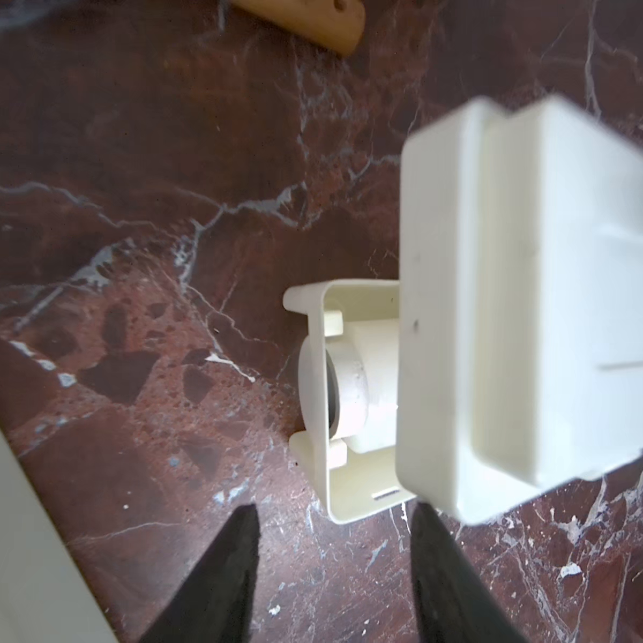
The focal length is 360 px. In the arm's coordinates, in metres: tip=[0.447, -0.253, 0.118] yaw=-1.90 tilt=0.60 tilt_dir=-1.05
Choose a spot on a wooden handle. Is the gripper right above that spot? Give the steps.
Wooden handle: pixel (326, 21)
Where the gripper would land: (252, 415)
Gap right in the picture ≈ 0.033 m
Gap up in the picture ≈ 0.182 m
Picture right, in the arm's axes = (cos(yaw), sin(yaw)) = (cos(-1.90), sin(-1.90)) = (-0.323, -0.946)
Picture up, in the arm's axes = (-sin(yaw), cos(yaw)) = (0.946, -0.323)
Move = gap right * picture right + gap up * picture up = 0.033 * (-0.323, -0.946) + 0.182 * (0.946, -0.323) = (0.162, -0.090) m
Goal = tip + move = (0.447, -0.253) + (0.162, -0.090) = (0.609, -0.343) m
Length of the move = sqrt(0.162^2 + (-0.090)^2) = 0.185 m
Lined up (within 0.02 m)? 0.185 >= 0.02, so no
